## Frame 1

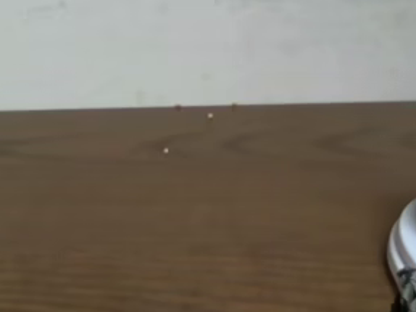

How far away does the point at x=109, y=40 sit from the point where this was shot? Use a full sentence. Looking through the camera, the point at x=109, y=40 is about 0.584 meters away.
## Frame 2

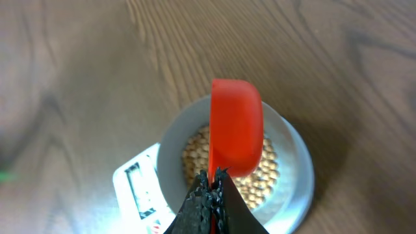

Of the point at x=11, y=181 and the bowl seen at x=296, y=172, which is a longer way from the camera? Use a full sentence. Ranking the point at x=11, y=181 and the bowl seen at x=296, y=172 by depth, the farther comes out as the point at x=11, y=181.
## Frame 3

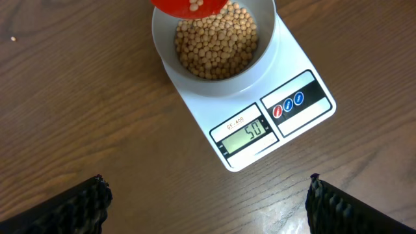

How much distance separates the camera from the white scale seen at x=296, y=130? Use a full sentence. The camera depth at the white scale seen at x=296, y=130 is 0.251 meters.
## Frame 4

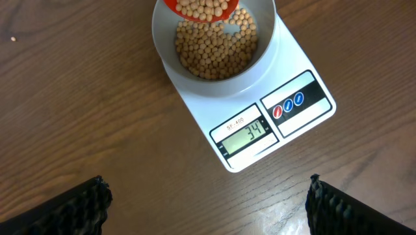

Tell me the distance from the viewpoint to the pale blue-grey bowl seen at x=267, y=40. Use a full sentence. The pale blue-grey bowl seen at x=267, y=40 is at a depth of 0.202 meters.
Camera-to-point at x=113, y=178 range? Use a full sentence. The picture puts the point at x=113, y=178 at a depth of 0.298 meters.
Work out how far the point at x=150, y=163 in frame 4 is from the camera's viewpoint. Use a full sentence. The depth of the point at x=150, y=163 in frame 4 is 0.291 meters.
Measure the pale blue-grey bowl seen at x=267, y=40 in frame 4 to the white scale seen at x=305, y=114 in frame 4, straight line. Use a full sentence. Between the pale blue-grey bowl seen at x=267, y=40 in frame 4 and the white scale seen at x=305, y=114 in frame 4, the distance is 0.103 meters.
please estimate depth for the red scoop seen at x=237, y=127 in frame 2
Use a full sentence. Judging by eye, the red scoop seen at x=237, y=127 in frame 2 is 0.119 meters from the camera.
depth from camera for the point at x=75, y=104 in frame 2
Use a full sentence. Relative to the camera, the point at x=75, y=104 in frame 2 sits at a depth of 0.365 meters.
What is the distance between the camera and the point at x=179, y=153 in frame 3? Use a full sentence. The point at x=179, y=153 in frame 3 is at a depth of 0.286 meters.
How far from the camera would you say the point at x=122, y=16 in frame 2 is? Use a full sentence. The range from the camera to the point at x=122, y=16 in frame 2 is 0.421 meters.
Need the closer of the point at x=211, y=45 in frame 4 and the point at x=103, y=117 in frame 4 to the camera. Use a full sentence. The nearer to the camera, of the point at x=211, y=45 in frame 4 and the point at x=103, y=117 in frame 4, is the point at x=211, y=45 in frame 4.
